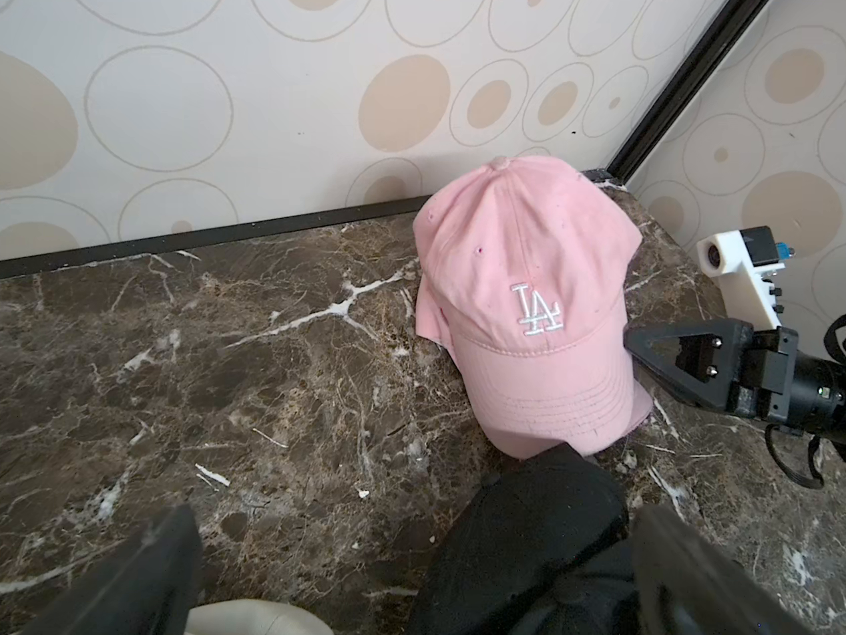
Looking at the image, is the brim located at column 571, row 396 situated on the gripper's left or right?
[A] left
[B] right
[B]
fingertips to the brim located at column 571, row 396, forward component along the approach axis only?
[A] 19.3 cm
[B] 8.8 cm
[A]
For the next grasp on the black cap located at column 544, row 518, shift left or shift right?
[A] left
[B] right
[B]
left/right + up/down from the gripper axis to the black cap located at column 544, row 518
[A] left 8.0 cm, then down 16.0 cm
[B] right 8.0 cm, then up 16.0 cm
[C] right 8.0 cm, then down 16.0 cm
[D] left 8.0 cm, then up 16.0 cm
[C]
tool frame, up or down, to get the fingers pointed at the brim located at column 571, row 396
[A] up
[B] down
[B]
